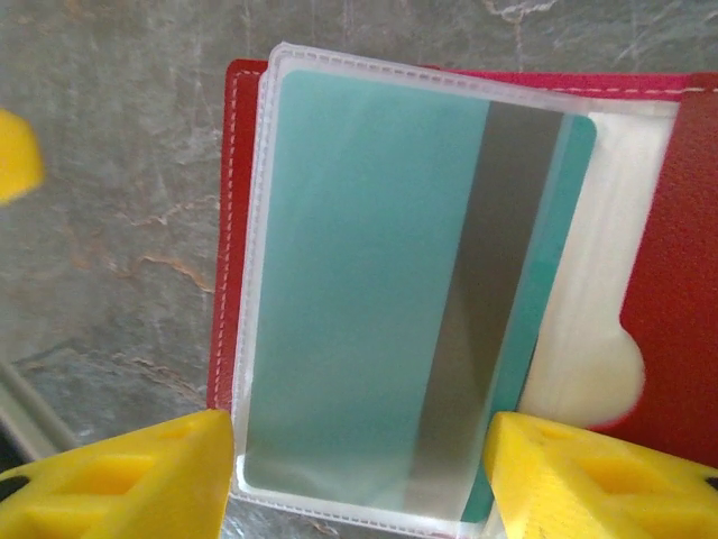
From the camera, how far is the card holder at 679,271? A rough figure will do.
7 centimeters.
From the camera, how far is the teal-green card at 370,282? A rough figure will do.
9 centimeters.
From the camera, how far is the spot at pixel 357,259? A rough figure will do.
9 centimeters.
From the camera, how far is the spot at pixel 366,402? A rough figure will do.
10 centimeters.
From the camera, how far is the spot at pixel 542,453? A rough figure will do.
7 centimeters.
